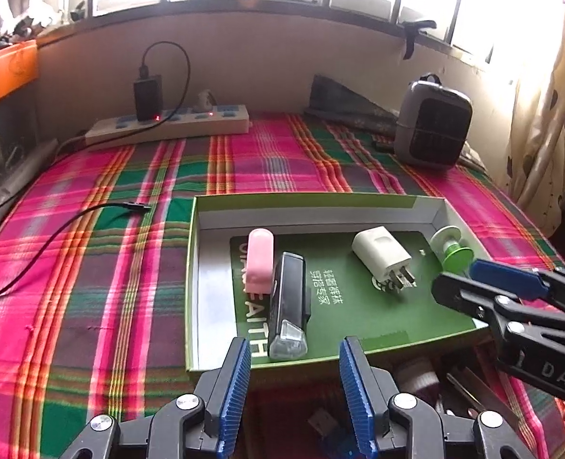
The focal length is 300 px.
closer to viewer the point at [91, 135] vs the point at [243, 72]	The point at [91, 135].
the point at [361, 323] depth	7.5 inches.
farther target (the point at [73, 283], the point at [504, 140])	The point at [504, 140].
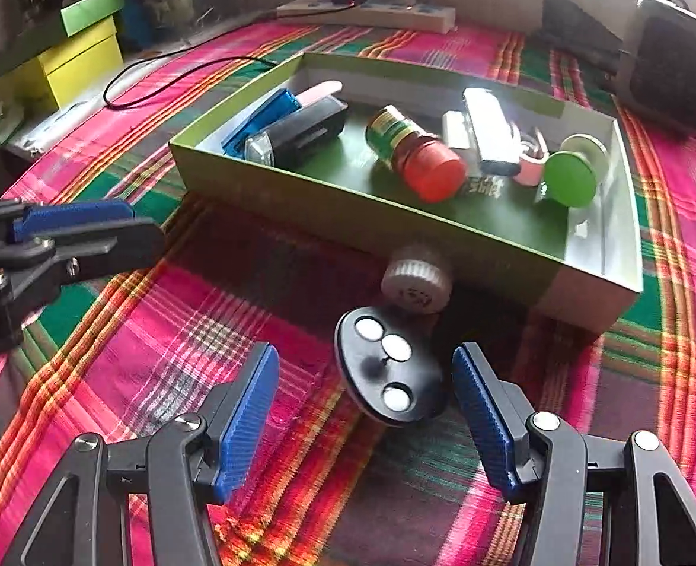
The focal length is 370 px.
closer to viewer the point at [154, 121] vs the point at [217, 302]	The point at [217, 302].
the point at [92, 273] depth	3.9 inches.
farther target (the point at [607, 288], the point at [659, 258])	The point at [659, 258].
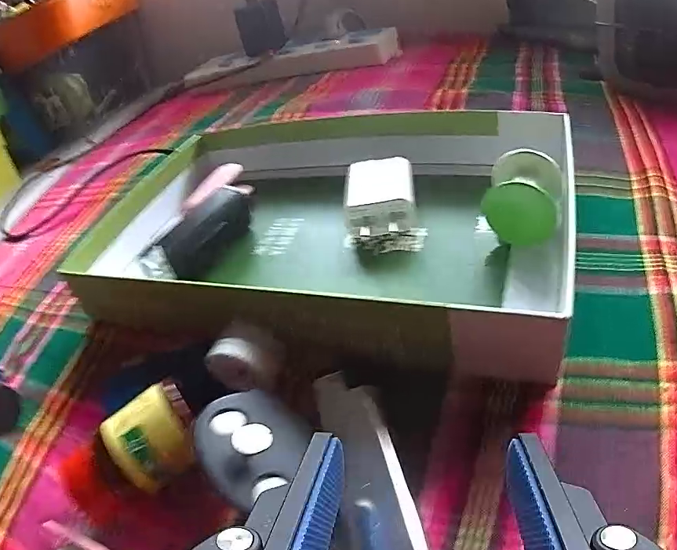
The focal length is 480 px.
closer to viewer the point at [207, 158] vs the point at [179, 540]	The point at [179, 540].
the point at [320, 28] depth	22.5 inches.
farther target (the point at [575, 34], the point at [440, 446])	The point at [575, 34].
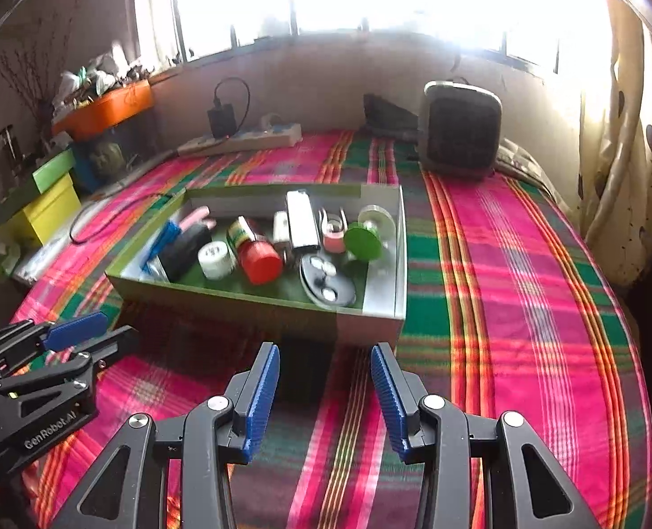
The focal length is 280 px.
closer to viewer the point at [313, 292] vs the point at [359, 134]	The point at [313, 292].
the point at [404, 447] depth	2.4 inches.
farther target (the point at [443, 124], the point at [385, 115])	The point at [385, 115].
